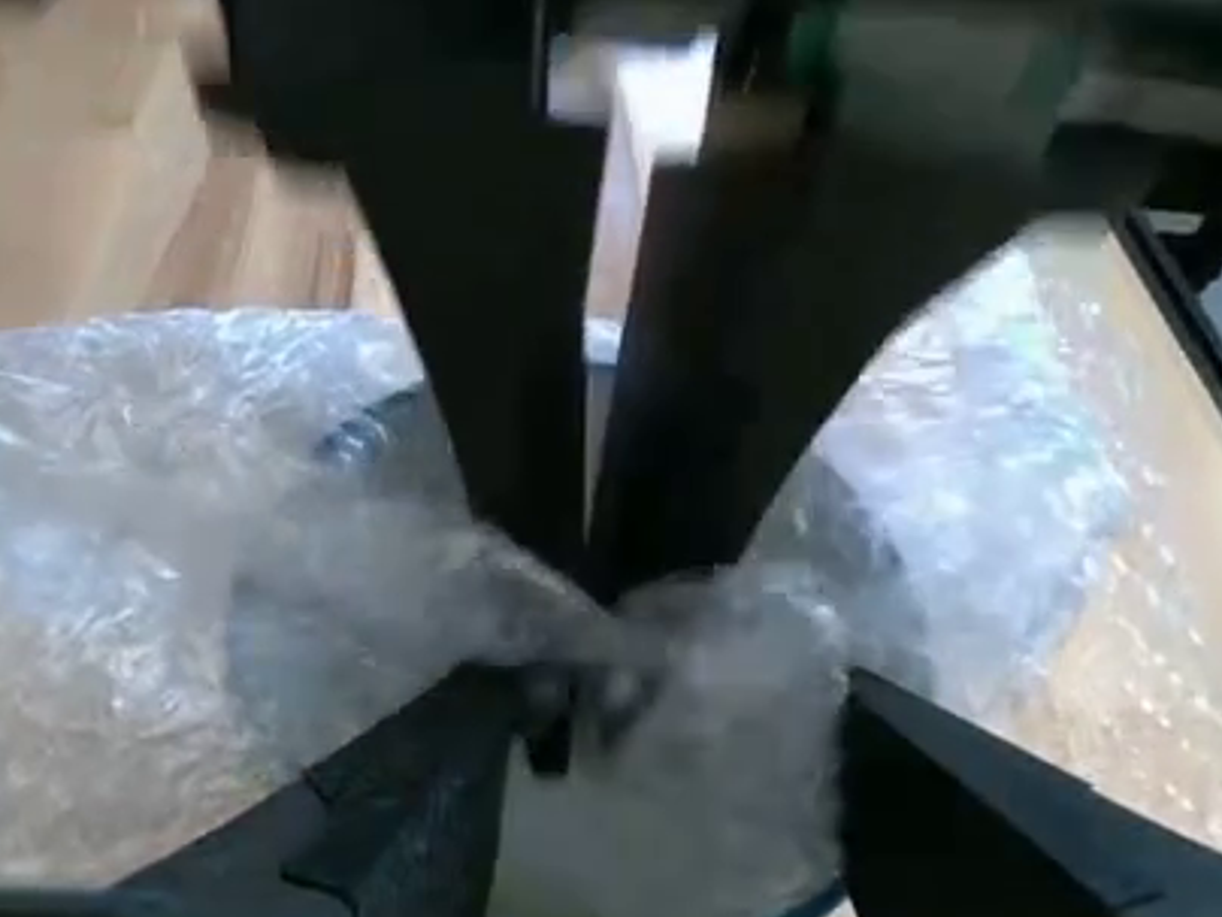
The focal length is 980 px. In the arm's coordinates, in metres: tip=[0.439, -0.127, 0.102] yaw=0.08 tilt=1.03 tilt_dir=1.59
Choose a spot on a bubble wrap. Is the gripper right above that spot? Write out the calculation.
Bubble wrap: pixel (576, 643)
Going straight down, the gripper lands at: (667, 711)
Error right in the image ≈ -0.011 m
Error up in the image ≈ 0.002 m
Image right, in the arm's axes = (cos(yaw), sin(yaw)) = (cos(0.08), sin(0.08)) = (0.997, 0.080)
Image up, in the arm's axes = (-sin(yaw), cos(yaw)) = (-0.080, 0.997)
Move = error right × image right + error up × image up = -0.011 × (0.997, 0.080) + 0.002 × (-0.080, 0.997) = (-0.011, 0.001) m
New position = tip + move = (0.439, -0.127) + (-0.011, 0.001) = (0.428, -0.126) m
Distance to move = √((-0.011)² + 0.001²) = 0.011 m
Lined up (within 0.02 m)? 0.011 < 0.02, so yes
